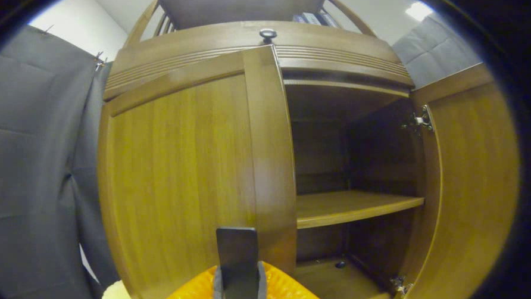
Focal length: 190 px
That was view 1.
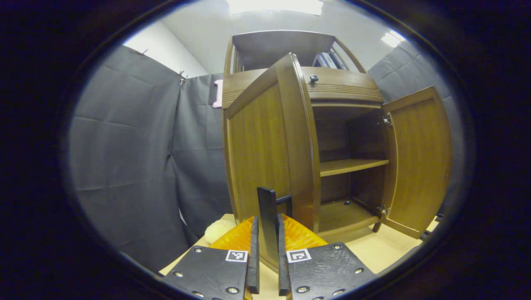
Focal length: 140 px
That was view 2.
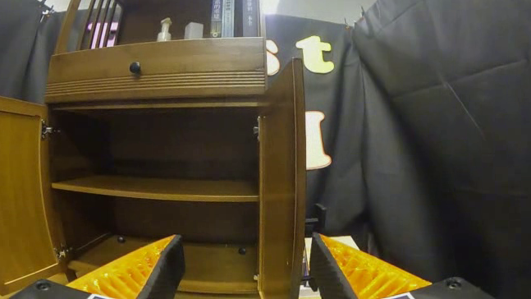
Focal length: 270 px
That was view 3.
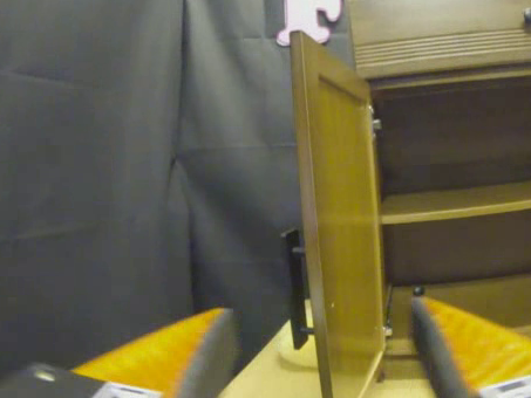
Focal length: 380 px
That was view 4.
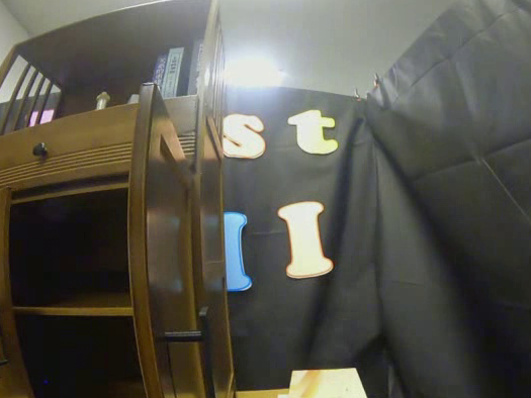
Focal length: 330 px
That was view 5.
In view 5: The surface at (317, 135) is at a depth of 139cm.
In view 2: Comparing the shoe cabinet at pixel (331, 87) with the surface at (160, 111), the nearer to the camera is the shoe cabinet at pixel (331, 87).
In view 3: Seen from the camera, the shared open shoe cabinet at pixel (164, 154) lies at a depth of 83cm.
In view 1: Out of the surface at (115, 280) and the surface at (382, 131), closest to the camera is the surface at (382, 131).
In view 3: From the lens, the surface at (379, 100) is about 117cm away.
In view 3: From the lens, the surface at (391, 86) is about 102cm away.
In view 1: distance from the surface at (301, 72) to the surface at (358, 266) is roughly 64cm
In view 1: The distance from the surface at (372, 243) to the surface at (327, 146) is 39cm.
